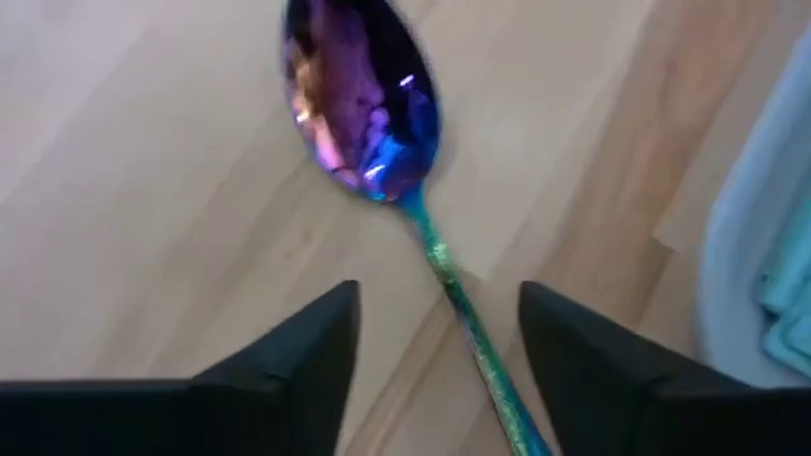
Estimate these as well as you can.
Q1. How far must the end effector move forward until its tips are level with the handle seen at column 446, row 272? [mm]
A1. 23 millimetres

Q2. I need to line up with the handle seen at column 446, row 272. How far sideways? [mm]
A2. right by 2 millimetres

